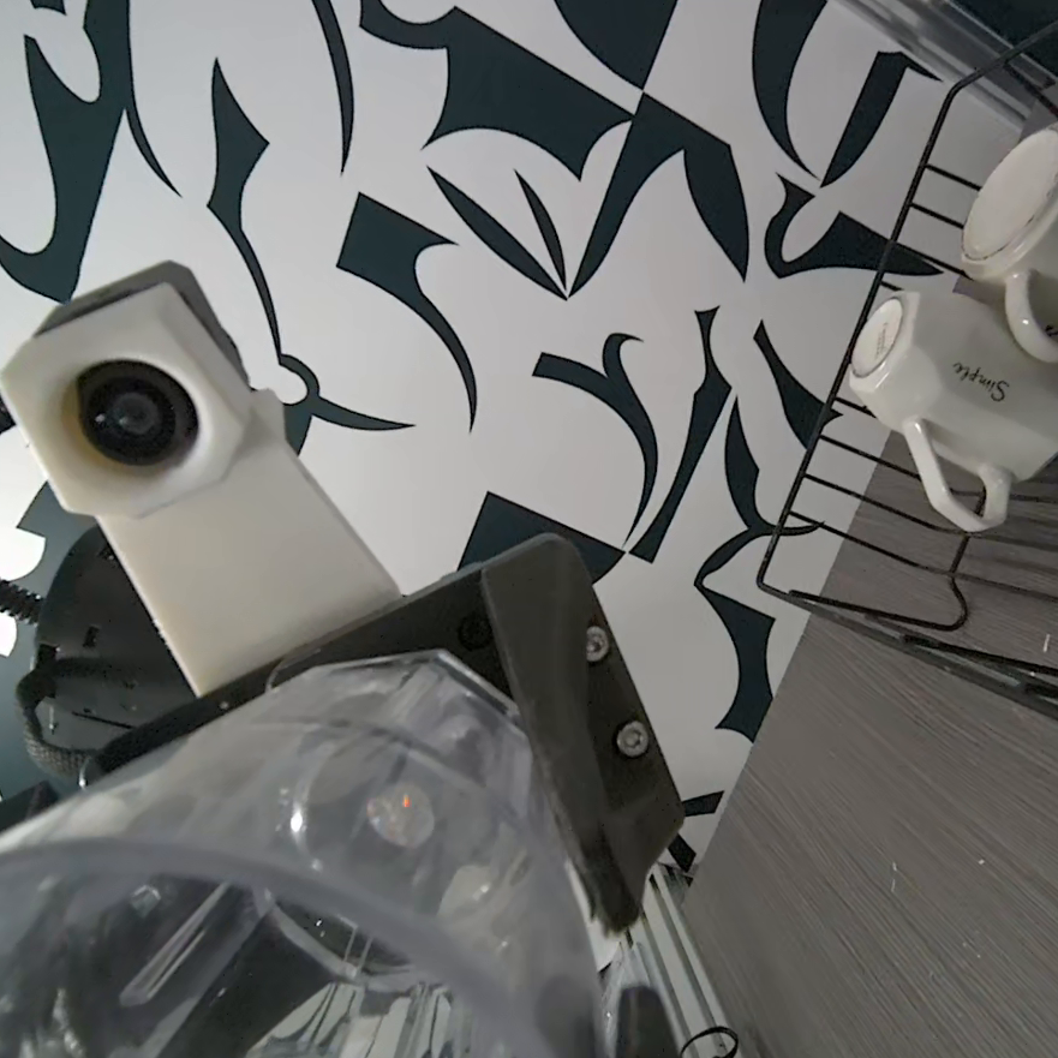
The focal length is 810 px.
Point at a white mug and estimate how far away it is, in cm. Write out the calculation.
Position in the image: (985, 410)
Endpoints: (856, 340), (1045, 463)
Size in the image = √((1045 − 856)² + (463 − 340)²) = 225 px
Real size ≈ 12.2 cm
Distance from the camera = focal length × real size ÷ size in the image = 810 × 12.2 ÷ 225 = 43.9 cm
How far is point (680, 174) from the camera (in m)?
0.650
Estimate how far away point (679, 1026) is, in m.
0.633
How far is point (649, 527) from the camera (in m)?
0.701
